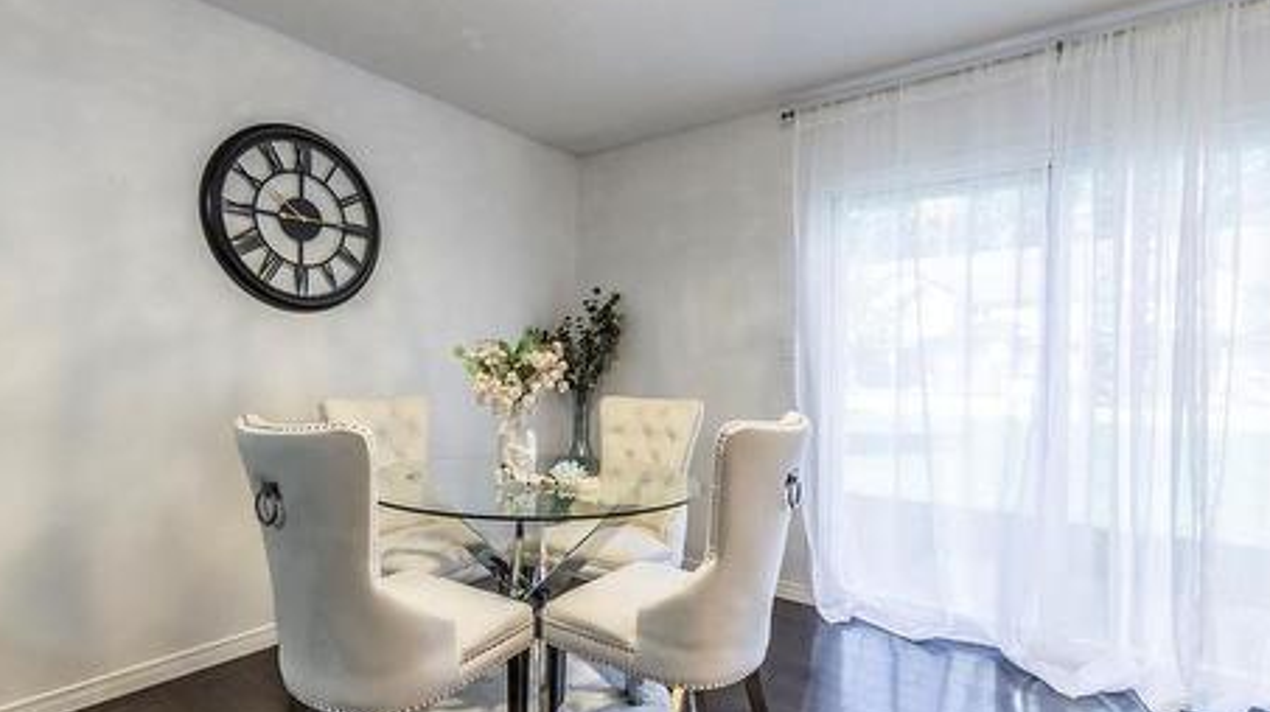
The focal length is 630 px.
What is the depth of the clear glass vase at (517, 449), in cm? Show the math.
Endpoints: (517, 412), (516, 479)
Physical size ≈ 24.0 cm
Size in the image = √((517 − 516)² + (479 − 412)²) = 67 px
Distance = focal length × physical size / size in the image = 630 × 24.0 / 67 = 225.7 cm
